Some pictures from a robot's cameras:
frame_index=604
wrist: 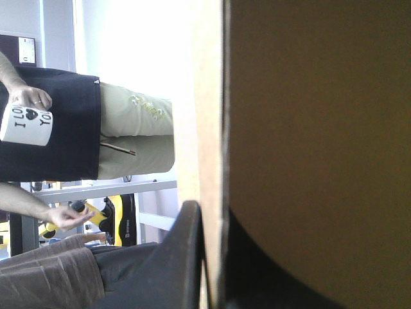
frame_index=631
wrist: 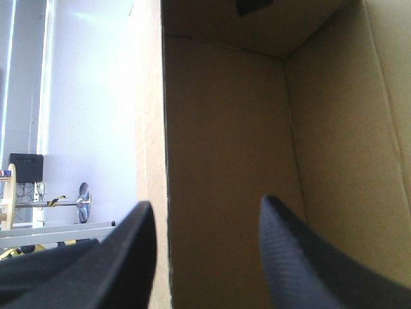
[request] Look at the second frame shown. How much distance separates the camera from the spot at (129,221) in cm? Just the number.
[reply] 9.9
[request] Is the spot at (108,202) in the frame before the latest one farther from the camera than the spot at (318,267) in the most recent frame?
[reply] yes
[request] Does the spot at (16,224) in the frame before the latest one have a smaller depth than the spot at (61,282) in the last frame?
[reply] no
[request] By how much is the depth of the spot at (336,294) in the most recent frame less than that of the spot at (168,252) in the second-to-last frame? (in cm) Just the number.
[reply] 2.1
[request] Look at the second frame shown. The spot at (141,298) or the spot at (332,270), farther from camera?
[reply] spot at (141,298)
